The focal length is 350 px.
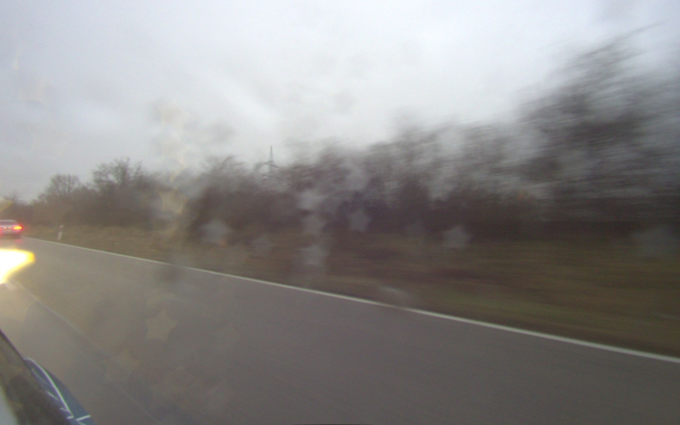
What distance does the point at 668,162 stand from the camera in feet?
22.8

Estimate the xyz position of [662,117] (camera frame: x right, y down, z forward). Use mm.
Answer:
(6612, -1847, 7130)

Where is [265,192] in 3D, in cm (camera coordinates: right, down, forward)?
(-312, -84, 1584)

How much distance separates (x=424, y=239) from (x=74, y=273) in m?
9.76

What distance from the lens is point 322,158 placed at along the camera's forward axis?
14.7 meters

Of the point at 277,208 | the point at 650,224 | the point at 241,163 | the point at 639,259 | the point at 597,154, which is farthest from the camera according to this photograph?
the point at 241,163

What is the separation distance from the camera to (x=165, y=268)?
10.6 metres

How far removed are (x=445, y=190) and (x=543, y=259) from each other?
3.44m

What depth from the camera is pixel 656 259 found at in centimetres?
660

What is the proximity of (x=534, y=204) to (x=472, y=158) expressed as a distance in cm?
272

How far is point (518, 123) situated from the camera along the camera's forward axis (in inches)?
353

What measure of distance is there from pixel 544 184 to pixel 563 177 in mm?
786

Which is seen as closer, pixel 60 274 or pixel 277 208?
pixel 60 274

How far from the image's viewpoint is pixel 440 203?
10.2 meters

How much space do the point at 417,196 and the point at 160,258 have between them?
401 inches

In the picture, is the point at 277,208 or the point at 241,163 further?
the point at 241,163

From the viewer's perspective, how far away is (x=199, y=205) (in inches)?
775

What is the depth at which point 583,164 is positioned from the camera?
26.6 ft

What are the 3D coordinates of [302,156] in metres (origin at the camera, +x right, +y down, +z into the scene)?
(-1.56, -2.56, 16.98)

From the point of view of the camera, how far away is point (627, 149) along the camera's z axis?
7661 mm

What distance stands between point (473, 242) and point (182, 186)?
19.8 meters

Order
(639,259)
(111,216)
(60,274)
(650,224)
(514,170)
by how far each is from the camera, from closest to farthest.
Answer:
1. (639,259)
2. (650,224)
3. (514,170)
4. (60,274)
5. (111,216)
